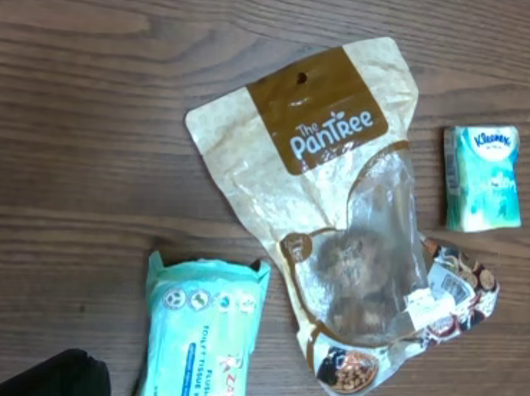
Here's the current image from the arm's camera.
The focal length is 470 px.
The packet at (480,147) stays put; if you carried the teal wipes pack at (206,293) there, would you move it right or left across the image?
A: right B: left
A
Looking at the gripper camera image, is the packet wider than 0.1m?
A: Yes B: No
B
Someone wants to drag the packet to the tan PanTree snack bag at (301,142). Do they drag it right or left in the picture?
A: right B: left
B
The teal wipes pack stays where it is. Does the tan PanTree snack bag at (301,142) need to move up or down in the image to get there?
A: down B: up
A
To reach the packet in this image, which way should the teal wipes pack go vertically?
A: up B: down
A
